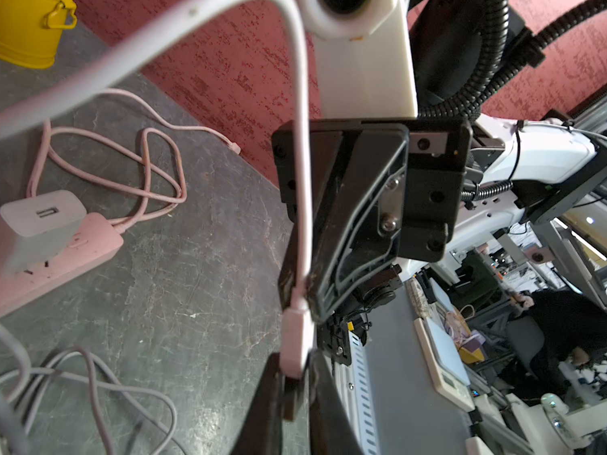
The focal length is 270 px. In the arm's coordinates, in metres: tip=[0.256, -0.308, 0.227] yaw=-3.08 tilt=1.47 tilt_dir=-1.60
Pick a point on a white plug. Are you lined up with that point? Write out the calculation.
White plug: pixel (293, 343)
Going straight down, the gripper lands: below the picture
Error right in the picture ≈ -0.010 m
Error up in the picture ≈ -0.001 m
Picture right, in the arm's axes = (cos(yaw), sin(yaw)) = (cos(-3.08), sin(-3.08)) = (-0.998, -0.062)
Picture up, in the arm's axes = (-sin(yaw), cos(yaw)) = (0.062, -0.998)
Move = error right × picture right + error up × picture up = -0.010 × (-0.998, -0.062) + (-0.001) × (0.062, -0.998) = (0.010, 0.002) m
Target = tip + move = (0.256, -0.308) + (0.010, 0.002) = (0.266, -0.306) m
Length of the move = √(0.010² + 0.002²) = 0.010 m
Lined up (within 0.02 m)? 0.010 < 0.02, so yes
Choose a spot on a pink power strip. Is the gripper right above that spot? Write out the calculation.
Pink power strip: pixel (87, 243)
Going straight down, the gripper lands: below the picture
Error right in the picture ≈ -0.105 m
Error up in the picture ≈ 0.149 m
Picture right, in the arm's axes = (cos(yaw), sin(yaw)) = (cos(-3.08), sin(-3.08)) = (-0.998, -0.062)
Picture up, in the arm's axes = (-sin(yaw), cos(yaw)) = (0.062, -0.998)
Move = error right × picture right + error up × picture up = -0.105 × (-0.998, -0.062) + 0.149 × (0.062, -0.998) = (0.114, -0.142) m
Target = tip + move = (0.256, -0.308) + (0.114, -0.142) = (0.370, -0.450) m
Length of the move = √(0.114² + (-0.142)²) = 0.182 m
Lined up (within 0.02 m)? 0.182 ≥ 0.02, so no
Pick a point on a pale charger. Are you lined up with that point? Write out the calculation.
Pale charger: pixel (32, 231)
Going straight down, the gripper lands: below the picture
Error right in the picture ≈ -0.125 m
Error up in the picture ≈ 0.096 m
Picture right, in the arm's axes = (cos(yaw), sin(yaw)) = (cos(-3.08), sin(-3.08)) = (-0.998, -0.062)
Picture up, in the arm's axes = (-sin(yaw), cos(yaw)) = (0.062, -0.998)
Move = error right × picture right + error up × picture up = -0.125 × (-0.998, -0.062) + 0.096 × (0.062, -0.998) = (0.131, -0.088) m
Target = tip + move = (0.256, -0.308) + (0.131, -0.088) = (0.387, -0.396) m
Length of the move = √(0.131² + (-0.088)²) = 0.158 m
Lined up (within 0.02 m)? 0.158 ≥ 0.02, so no
